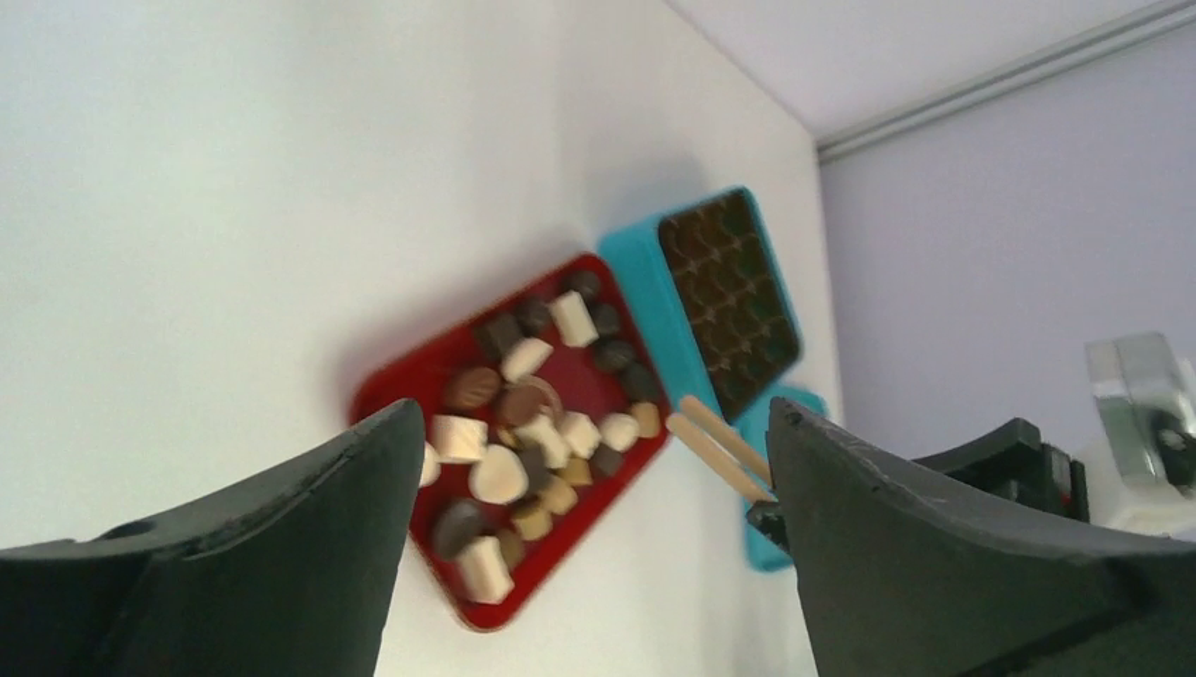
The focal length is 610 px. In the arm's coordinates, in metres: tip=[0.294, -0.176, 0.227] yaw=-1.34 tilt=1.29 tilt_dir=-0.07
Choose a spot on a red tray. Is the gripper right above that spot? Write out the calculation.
Red tray: at (416, 374)
Spot straight below the gripper: (279, 466)
Gap right in the image ≈ 0.067 m
Gap up in the image ≈ 0.056 m
Image right, in the arm's axes = (cos(yaw), sin(yaw)) = (cos(-1.34), sin(-1.34)) = (0.229, -0.973)
Image up, in the arm's axes = (-sin(yaw), cos(yaw)) = (0.973, 0.229)
Move = gap right × image right + gap up × image up = 0.067 × (0.229, -0.973) + 0.056 × (0.973, 0.229) = (0.070, -0.052) m
New position = tip + move = (0.294, -0.176) + (0.070, -0.052) = (0.364, -0.228) m
Length of the move = √(0.070² + (-0.052)²) = 0.087 m
Lined up (within 0.02 m)? 0.087 ≥ 0.02, so no
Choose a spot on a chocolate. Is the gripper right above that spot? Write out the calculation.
Chocolate: at (476, 384)
Spot straight below the gripper: (279, 466)
Gap right in the image ≈ 0.099 m
Gap up in the image ≈ 0.054 m
Image right, in the arm's axes = (cos(yaw), sin(yaw)) = (cos(-1.34), sin(-1.34)) = (0.229, -0.973)
Image up, in the arm's axes = (-sin(yaw), cos(yaw)) = (0.973, 0.229)
Move = gap right × image right + gap up × image up = 0.099 × (0.229, -0.973) + 0.054 × (0.973, 0.229) = (0.075, -0.084) m
New position = tip + move = (0.294, -0.176) + (0.075, -0.084) = (0.369, -0.260) m
Length of the move = √(0.075² + (-0.084)²) = 0.113 m
Lined up (within 0.02 m)? 0.113 ≥ 0.02, so no
